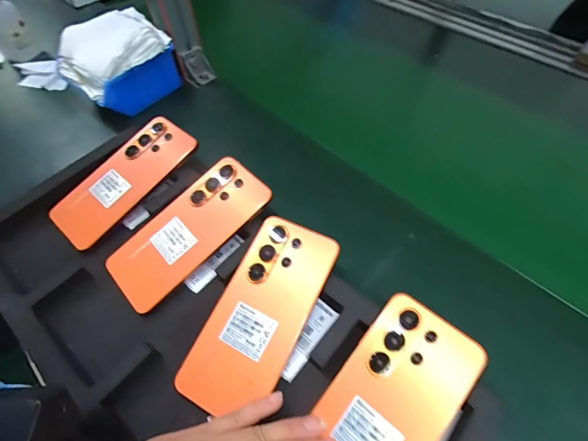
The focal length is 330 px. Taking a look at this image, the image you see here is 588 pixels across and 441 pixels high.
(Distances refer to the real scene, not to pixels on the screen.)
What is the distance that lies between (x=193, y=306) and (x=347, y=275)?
15.4 centimetres

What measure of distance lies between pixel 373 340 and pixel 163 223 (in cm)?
23.3

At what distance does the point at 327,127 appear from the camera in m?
1.708

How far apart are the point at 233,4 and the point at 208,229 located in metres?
1.020

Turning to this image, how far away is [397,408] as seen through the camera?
0.780 feet

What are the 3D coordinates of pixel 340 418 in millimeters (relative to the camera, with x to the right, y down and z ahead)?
(34, 145, 239)

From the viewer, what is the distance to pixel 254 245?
12.05 inches

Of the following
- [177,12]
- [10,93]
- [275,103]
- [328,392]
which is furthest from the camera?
[275,103]

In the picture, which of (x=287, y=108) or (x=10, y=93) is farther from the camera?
(x=287, y=108)

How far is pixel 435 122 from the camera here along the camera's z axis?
5.054 feet

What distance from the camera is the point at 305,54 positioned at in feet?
4.507

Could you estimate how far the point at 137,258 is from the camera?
1.071 ft

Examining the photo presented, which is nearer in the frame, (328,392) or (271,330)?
(328,392)

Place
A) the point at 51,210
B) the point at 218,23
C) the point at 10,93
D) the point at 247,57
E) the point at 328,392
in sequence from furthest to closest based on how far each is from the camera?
the point at 247,57 > the point at 218,23 > the point at 10,93 > the point at 51,210 > the point at 328,392

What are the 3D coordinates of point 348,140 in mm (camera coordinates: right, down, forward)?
(298, -440, 1799)

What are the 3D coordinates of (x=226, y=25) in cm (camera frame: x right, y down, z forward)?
(-22.5, -64.8, 108.5)

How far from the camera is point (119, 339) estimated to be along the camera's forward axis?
287mm

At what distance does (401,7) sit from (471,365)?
2.390 ft

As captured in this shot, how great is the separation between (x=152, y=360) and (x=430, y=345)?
8.84 inches

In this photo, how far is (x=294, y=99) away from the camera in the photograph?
5.037ft

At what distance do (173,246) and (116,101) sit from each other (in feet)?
0.871

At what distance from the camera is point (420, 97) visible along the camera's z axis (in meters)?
1.482

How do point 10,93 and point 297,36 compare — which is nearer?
point 10,93
